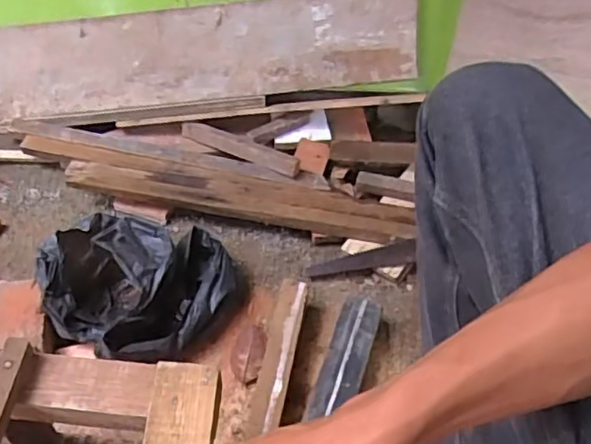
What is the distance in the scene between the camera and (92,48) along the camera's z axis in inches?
41.89

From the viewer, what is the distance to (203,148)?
1065 millimetres

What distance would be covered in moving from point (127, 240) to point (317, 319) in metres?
0.295

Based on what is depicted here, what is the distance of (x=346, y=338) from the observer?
2.688 feet

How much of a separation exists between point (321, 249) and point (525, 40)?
0.498m

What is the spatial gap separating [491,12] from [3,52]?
2.836 ft

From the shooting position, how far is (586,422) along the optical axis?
39.6 cm

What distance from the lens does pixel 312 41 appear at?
107.6cm

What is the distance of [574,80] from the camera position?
3.526 feet

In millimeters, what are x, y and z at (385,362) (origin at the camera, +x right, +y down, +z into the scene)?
(120, 190, 839)

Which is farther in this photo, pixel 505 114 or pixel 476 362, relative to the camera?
pixel 505 114

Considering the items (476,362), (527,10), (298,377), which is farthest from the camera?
(527,10)

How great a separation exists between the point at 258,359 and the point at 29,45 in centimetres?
70.8

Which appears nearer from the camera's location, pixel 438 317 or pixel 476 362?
pixel 476 362

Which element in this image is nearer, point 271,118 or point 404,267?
point 404,267

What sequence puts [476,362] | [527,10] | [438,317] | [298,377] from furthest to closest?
[527,10], [298,377], [438,317], [476,362]

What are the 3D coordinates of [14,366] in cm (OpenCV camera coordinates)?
(-24.5, 12.6, 51.0)

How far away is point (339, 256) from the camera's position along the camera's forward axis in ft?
3.075

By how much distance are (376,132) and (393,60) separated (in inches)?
5.49

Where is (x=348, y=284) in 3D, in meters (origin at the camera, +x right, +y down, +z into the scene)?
(0.078, 0.093, 0.922)

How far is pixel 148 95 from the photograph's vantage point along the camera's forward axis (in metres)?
1.084

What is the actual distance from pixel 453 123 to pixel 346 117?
2.080 ft

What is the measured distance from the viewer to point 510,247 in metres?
0.444
